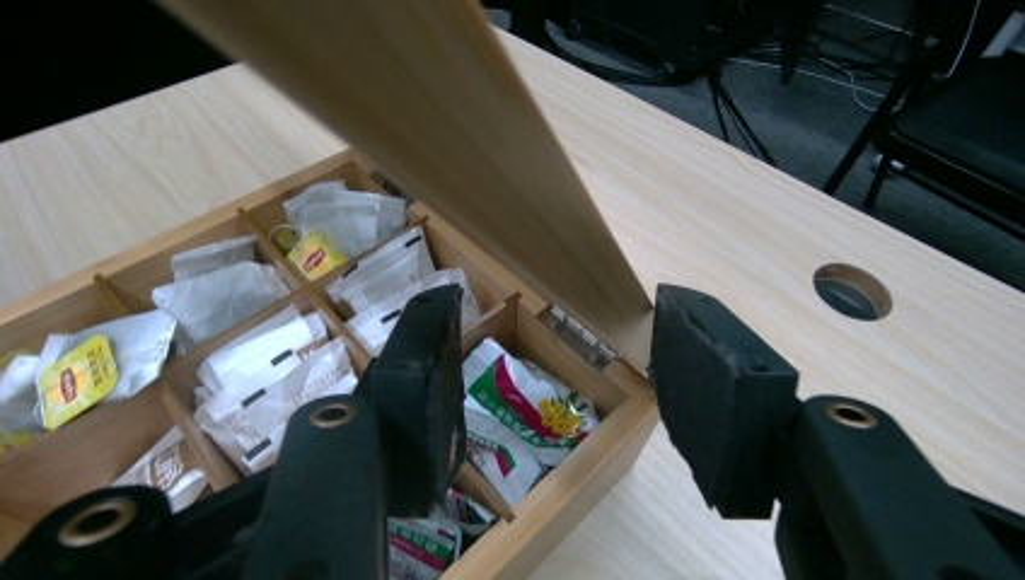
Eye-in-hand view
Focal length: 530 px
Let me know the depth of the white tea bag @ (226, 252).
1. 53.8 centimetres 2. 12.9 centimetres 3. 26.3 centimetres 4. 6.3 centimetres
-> 3
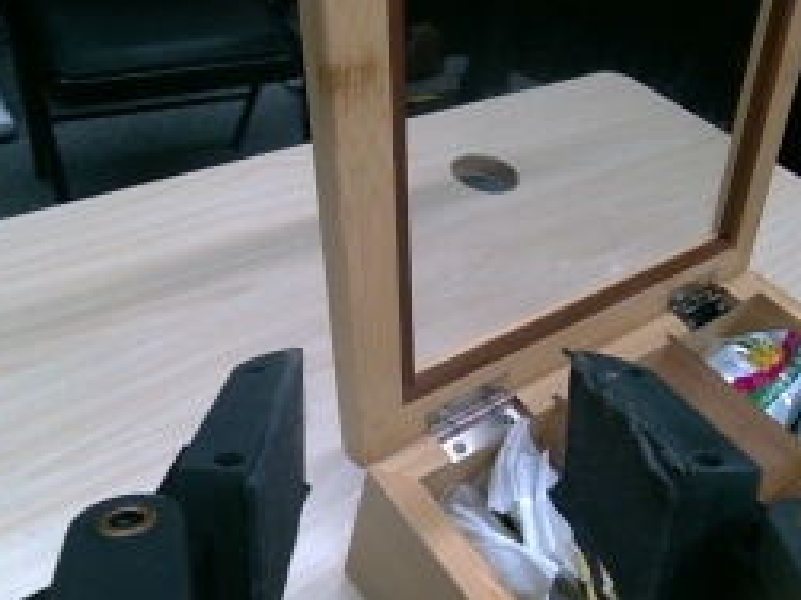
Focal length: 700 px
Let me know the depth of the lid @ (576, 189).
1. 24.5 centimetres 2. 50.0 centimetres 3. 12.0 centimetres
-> 1
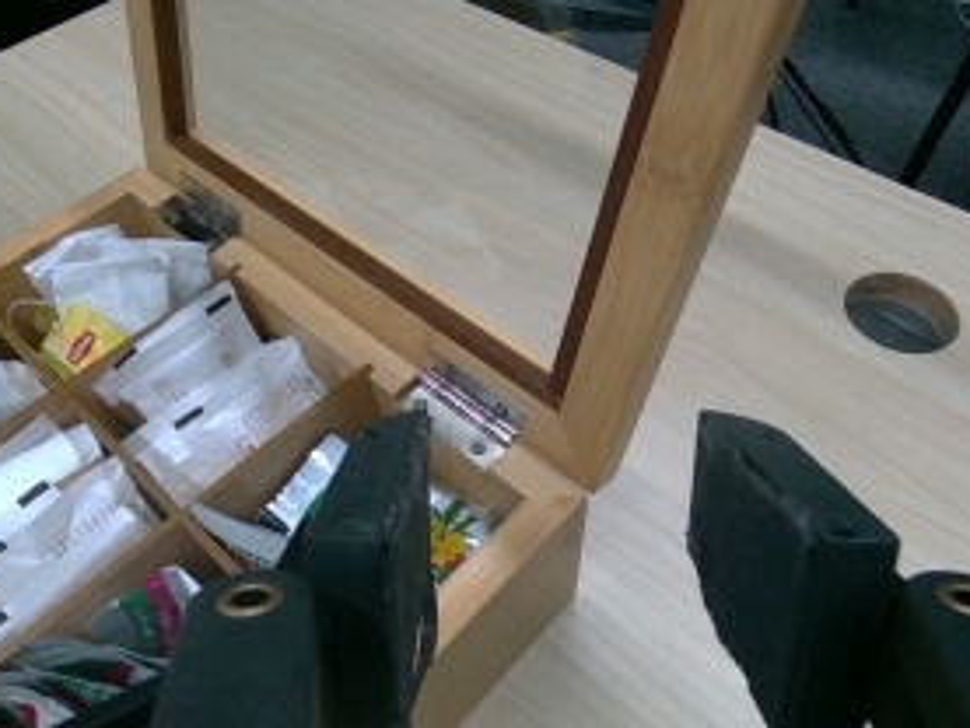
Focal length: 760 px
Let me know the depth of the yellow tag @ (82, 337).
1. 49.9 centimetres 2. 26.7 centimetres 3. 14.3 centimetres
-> 2
